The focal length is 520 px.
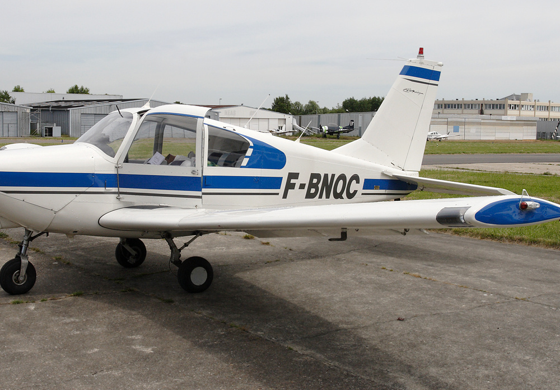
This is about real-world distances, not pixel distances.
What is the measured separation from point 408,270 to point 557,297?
180cm

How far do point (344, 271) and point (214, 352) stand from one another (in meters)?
3.14

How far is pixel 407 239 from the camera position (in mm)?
9429

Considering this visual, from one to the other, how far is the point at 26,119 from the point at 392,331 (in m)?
66.9

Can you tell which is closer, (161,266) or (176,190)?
(176,190)

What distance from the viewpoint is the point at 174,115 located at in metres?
6.18

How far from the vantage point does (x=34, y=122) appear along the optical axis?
6416 cm

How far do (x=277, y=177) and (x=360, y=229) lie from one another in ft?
7.75

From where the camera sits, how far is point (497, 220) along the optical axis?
3.48 metres

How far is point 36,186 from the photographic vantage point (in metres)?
5.35

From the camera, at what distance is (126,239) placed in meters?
6.89

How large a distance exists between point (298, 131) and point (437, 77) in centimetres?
6060

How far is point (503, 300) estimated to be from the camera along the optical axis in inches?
234

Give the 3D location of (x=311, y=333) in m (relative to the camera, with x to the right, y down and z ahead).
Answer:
(0.29, 1.29, 4.88)

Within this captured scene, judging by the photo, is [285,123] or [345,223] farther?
[285,123]

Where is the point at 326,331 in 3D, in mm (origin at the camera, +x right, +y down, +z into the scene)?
(432, 1284, 4935)

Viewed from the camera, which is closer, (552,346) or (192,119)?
(552,346)

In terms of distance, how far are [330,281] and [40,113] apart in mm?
67172

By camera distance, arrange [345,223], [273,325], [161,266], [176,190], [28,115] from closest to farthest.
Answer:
[345,223], [273,325], [176,190], [161,266], [28,115]

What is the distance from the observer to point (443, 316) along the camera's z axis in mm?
5394

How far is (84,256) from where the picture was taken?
7612 mm

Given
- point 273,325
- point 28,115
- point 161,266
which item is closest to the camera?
point 273,325

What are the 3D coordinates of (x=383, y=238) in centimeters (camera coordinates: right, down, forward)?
(186, 78, 943)
